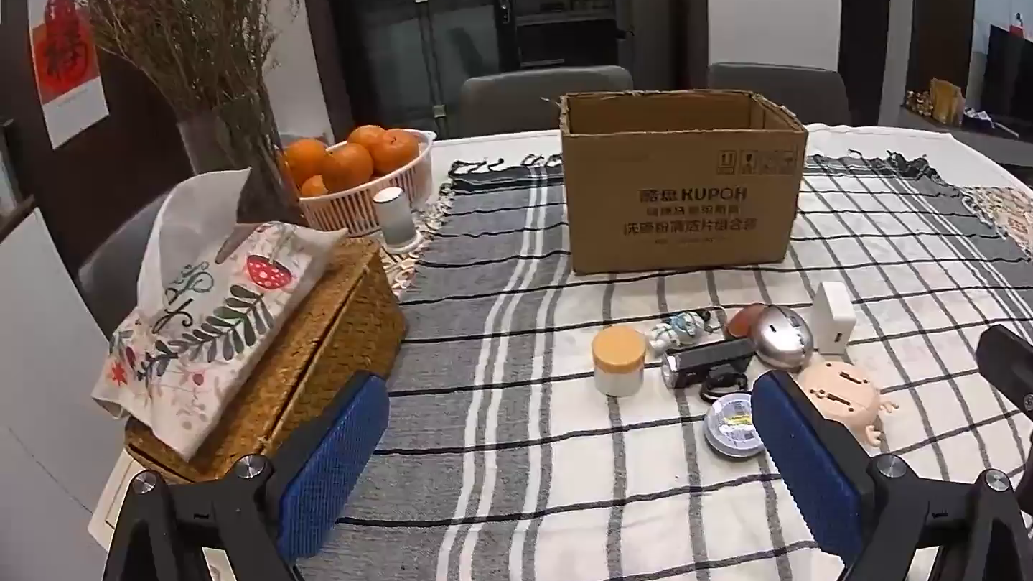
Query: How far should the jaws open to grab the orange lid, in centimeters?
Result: Edge to edge, the orange lid spans 3.9 cm.
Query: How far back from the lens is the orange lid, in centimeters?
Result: From the lens, the orange lid is about 31.2 cm away.
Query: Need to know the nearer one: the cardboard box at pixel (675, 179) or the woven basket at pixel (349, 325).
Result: Looking at the cardboard box at pixel (675, 179) and the woven basket at pixel (349, 325), what sits nearer the lens is the woven basket.
